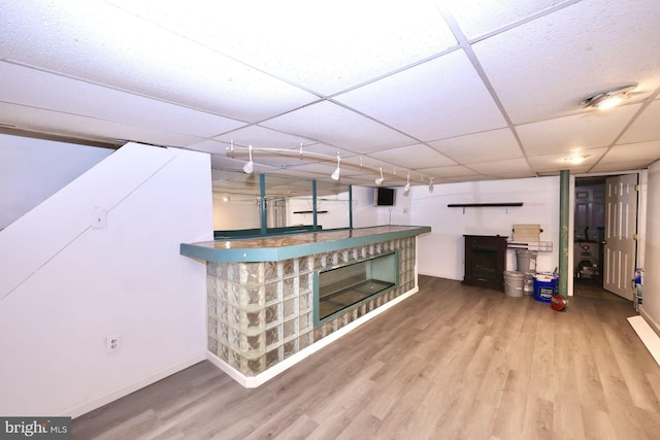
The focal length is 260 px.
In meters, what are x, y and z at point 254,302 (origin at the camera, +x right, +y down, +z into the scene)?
(-0.67, 0.73, 2.31)

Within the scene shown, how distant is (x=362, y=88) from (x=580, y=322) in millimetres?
4301

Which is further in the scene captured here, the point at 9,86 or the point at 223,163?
the point at 223,163

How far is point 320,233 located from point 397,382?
215 centimetres

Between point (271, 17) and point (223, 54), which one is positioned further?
point (223, 54)

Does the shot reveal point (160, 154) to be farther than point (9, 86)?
Yes

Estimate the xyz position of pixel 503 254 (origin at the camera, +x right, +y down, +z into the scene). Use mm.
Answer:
(3190, 625, 4805)

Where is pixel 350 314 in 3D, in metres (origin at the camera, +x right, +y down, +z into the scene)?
(0.26, 1.23, 3.40)

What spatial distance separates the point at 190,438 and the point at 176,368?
89cm

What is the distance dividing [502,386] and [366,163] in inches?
99.9

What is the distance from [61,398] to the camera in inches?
75.4

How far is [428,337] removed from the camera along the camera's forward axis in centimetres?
313

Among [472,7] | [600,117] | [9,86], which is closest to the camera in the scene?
[472,7]

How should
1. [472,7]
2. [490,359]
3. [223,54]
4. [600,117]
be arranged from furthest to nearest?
1. [490,359]
2. [600,117]
3. [223,54]
4. [472,7]

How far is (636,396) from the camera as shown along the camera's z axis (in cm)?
208

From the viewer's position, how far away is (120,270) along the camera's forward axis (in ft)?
7.10

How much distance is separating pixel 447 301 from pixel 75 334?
4548 millimetres

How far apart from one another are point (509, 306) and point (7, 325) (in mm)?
5496

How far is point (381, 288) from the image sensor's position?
4242 millimetres

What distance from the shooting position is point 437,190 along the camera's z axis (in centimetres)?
581

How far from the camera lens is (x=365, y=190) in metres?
5.91

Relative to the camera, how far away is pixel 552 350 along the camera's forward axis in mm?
2775

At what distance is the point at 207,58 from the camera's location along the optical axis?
1040mm
